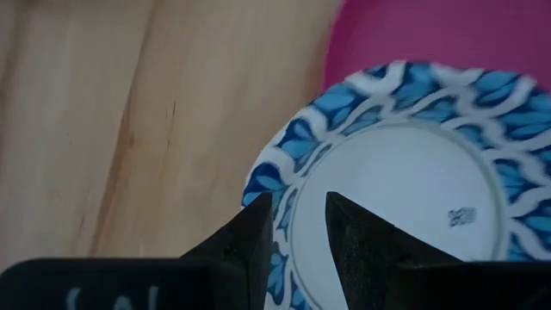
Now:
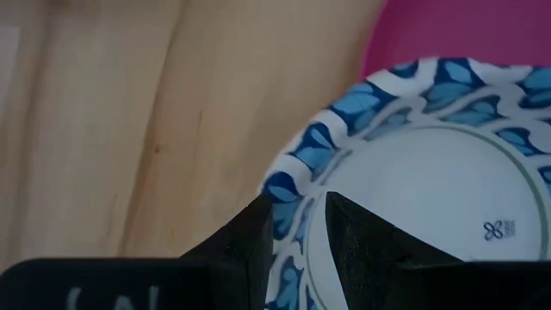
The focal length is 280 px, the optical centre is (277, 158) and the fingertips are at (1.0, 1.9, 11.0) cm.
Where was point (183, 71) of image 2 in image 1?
[157, 69]
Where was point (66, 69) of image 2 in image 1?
[38, 66]
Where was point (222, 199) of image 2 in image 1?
[195, 189]
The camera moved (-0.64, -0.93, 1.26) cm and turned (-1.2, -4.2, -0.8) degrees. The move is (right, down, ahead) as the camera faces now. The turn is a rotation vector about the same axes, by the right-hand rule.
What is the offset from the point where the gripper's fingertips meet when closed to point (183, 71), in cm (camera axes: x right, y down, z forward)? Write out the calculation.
In image 1: (157, 69)
Lens distortion: small
Without the rotation = (157, 69) rotated by (1.2, 4.2, 0.8) degrees = (181, 64)
Parallax in y = 64 - 71 = -7 px, too small to triangulate
Estimated depth ≈ 17.7 cm
Right of the camera = (x - centre x) · depth / focal length = (183 - 277) · 17.7 / 280 = -5.9 cm
Down from the camera = (y - centre y) · depth / focal length = (71 - 158) · 17.7 / 280 = -5.5 cm
Offset = (right, down, depth) - fingertips = (-5.9, -5.5, 17.7) - (1.0, 1.9, 11.0) = (-6.9, -7.4, 6.7) cm
Between the fingers? no
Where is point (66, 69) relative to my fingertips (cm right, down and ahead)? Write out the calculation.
In image 1: (38, 66)
Lens distortion: small
Without the rotation = (38, 66) rotated by (1.2, 4.2, 0.8) degrees = (71, 62)
Parallax in y = 62 - 69 = -7 px, too small to triangulate
Estimated depth ≈ 17.6 cm
Right of the camera ≈ -13.4 cm
Down from the camera ≈ -5.7 cm
Offset = (right, down, depth) - fingertips = (-13.4, -5.7, 17.6) - (1.0, 1.9, 11.0) = (-14.4, -7.6, 6.6) cm
Between the fingers? no
